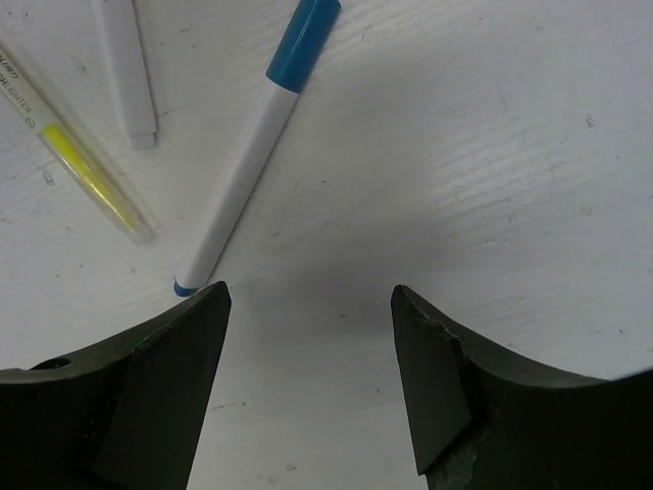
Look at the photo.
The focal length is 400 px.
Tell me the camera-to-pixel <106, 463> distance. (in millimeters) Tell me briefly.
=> Roughly 70 millimeters from the viewpoint.
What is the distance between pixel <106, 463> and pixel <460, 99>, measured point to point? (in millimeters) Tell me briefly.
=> About 138 millimeters apart.
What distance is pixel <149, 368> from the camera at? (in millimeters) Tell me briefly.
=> Its depth is about 83 millimeters.
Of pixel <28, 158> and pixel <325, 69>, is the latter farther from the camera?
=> no
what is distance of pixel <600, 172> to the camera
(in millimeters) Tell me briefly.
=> It's about 139 millimeters away.
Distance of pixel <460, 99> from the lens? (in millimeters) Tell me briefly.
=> 134 millimeters.
